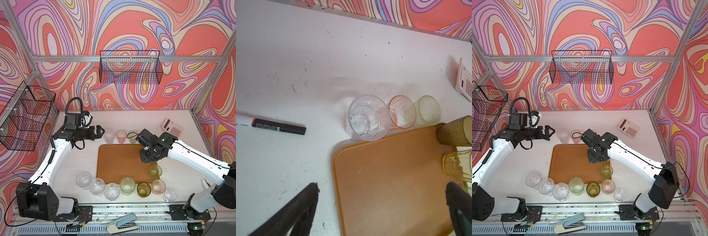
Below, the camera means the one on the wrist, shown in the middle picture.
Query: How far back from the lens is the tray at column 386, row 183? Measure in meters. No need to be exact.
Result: 0.31m
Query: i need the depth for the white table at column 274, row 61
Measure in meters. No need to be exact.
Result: 0.32m
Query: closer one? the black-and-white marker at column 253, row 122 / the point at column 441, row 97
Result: the black-and-white marker at column 253, row 122
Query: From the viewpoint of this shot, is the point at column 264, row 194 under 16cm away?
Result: no
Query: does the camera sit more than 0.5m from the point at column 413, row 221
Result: no
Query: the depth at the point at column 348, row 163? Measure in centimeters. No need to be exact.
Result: 30cm
